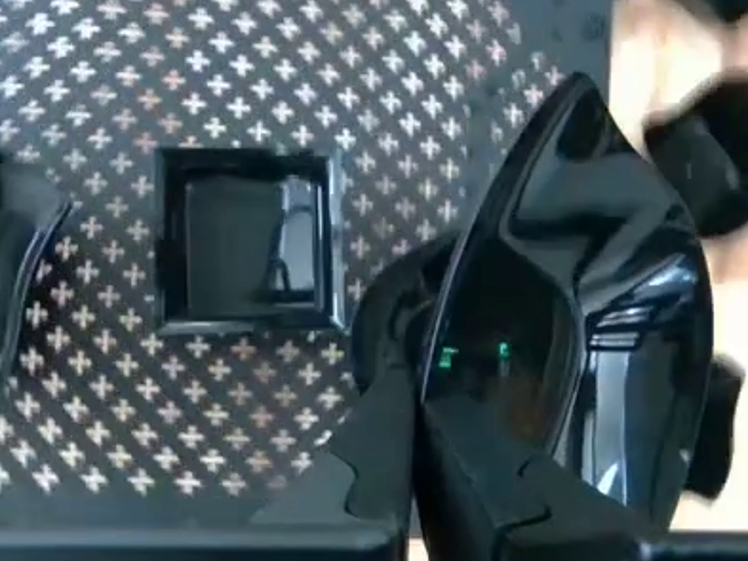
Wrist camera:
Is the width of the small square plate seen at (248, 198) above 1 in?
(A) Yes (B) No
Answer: (A)
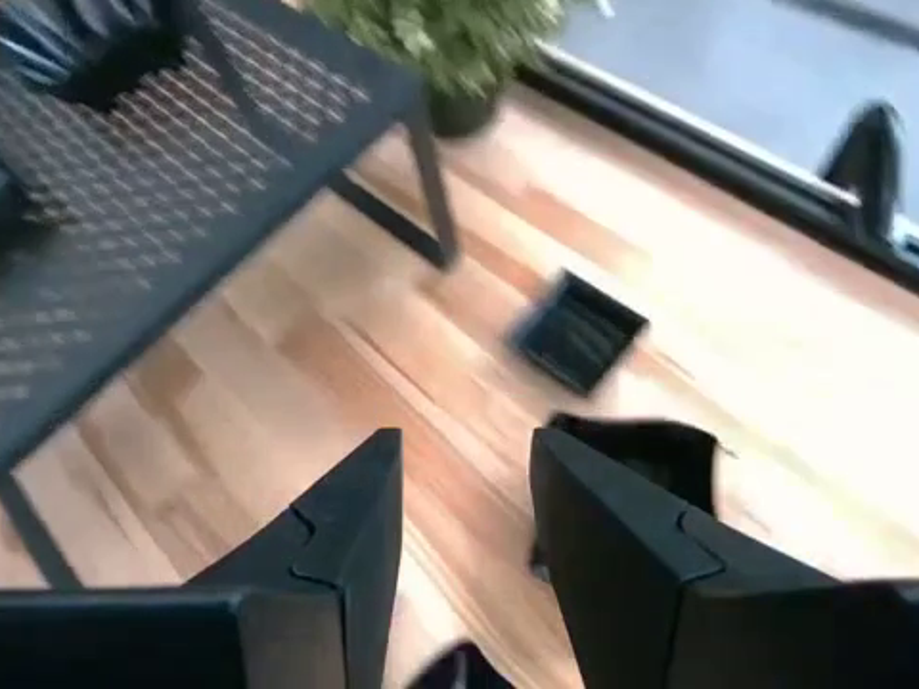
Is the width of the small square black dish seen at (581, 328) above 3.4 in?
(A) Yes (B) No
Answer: (B)
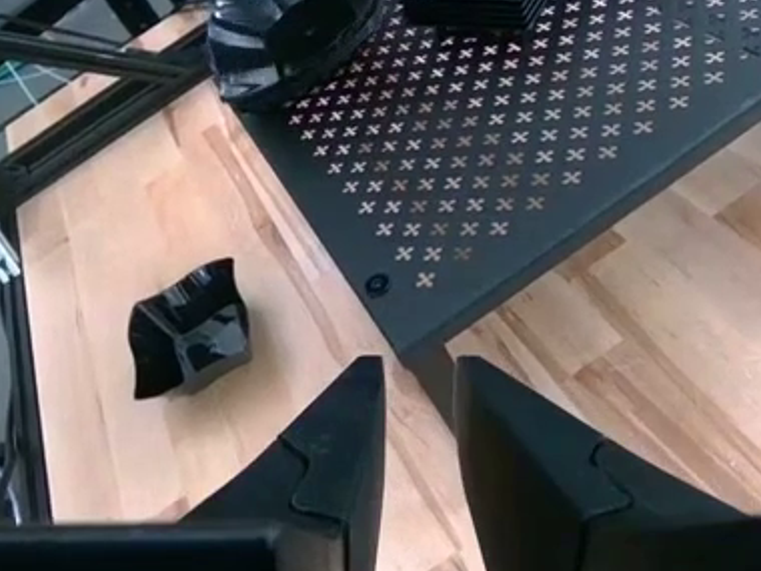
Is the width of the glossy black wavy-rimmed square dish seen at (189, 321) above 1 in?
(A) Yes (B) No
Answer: (A)
